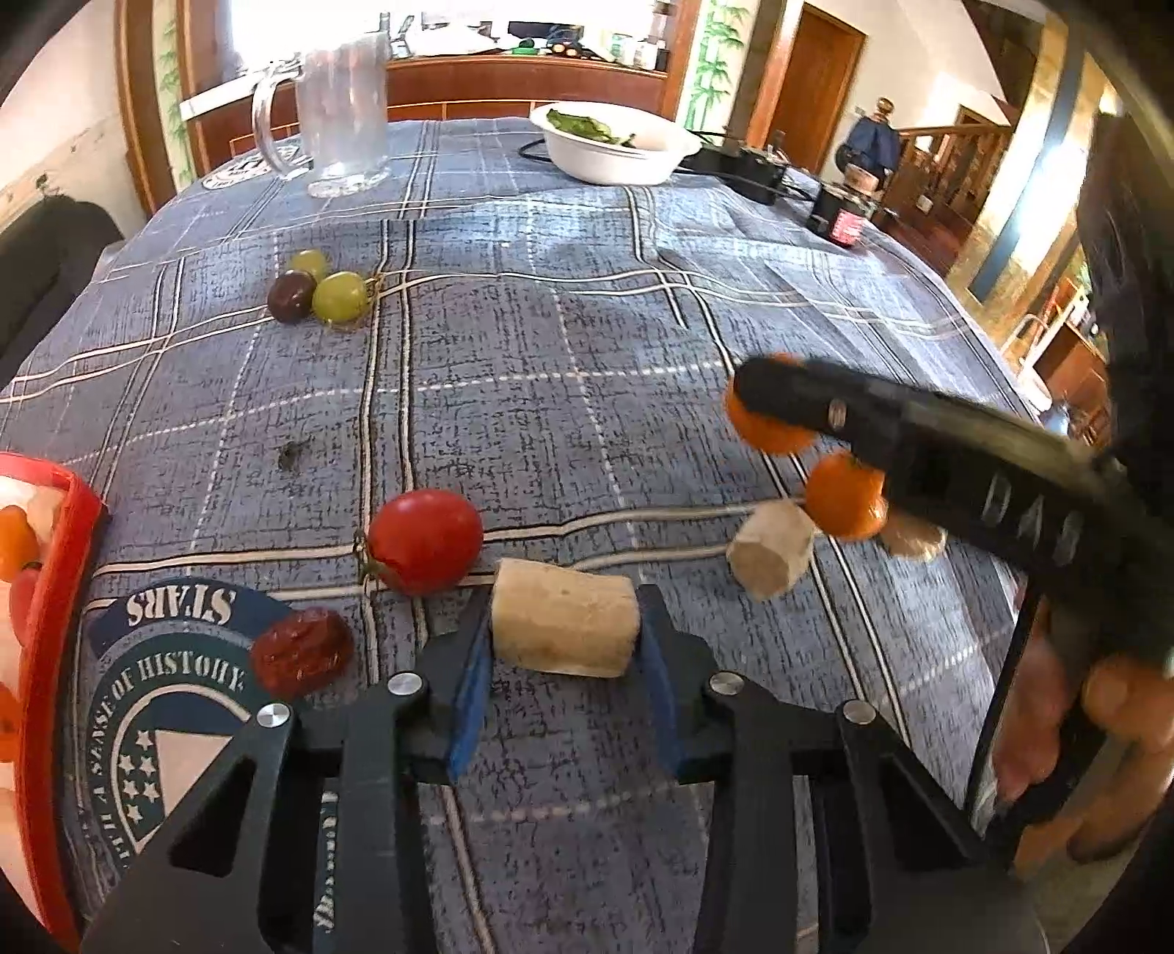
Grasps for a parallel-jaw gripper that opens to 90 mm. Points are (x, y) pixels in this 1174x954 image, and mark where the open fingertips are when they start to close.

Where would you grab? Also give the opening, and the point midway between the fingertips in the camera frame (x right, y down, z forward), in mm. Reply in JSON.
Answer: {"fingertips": [[248, 328], [390, 280]], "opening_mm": 79, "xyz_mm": [-123, -89, 189]}

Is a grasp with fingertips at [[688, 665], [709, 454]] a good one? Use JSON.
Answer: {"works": false, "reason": "slips"}

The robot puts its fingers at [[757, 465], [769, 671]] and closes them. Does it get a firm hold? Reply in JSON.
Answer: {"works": true}

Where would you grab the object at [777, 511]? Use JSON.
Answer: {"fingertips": [[719, 501], [810, 608]]}

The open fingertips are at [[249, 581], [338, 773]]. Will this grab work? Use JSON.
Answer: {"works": true}

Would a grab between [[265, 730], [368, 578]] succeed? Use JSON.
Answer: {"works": false, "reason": "blocked"}

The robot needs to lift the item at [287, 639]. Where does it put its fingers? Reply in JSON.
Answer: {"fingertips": [[282, 597], [345, 723]]}

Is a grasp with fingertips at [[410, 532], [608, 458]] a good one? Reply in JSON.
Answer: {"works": false, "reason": "finger_hits_object"}

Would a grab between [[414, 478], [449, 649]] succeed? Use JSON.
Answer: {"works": true}

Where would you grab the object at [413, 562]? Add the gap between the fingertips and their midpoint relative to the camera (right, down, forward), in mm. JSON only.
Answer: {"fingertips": [[340, 589], [517, 525]], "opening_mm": 57, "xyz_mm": [-39, 22, 125]}

